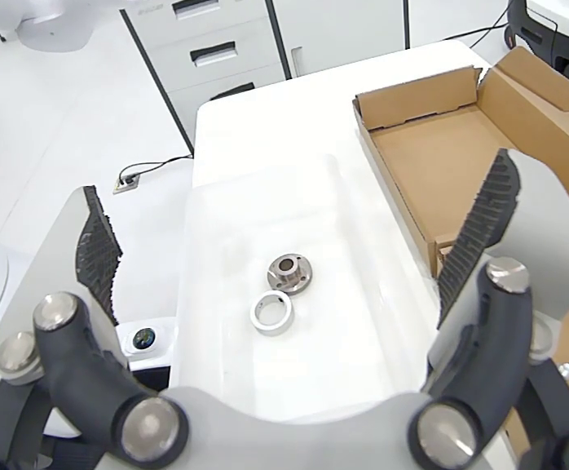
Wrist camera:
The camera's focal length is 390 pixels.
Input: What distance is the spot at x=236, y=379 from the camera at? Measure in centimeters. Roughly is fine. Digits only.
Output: 45
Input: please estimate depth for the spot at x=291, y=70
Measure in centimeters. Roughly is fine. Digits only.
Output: 108
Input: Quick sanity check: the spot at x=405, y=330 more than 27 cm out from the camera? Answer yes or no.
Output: yes
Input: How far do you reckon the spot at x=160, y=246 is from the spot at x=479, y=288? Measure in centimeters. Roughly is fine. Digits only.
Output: 147
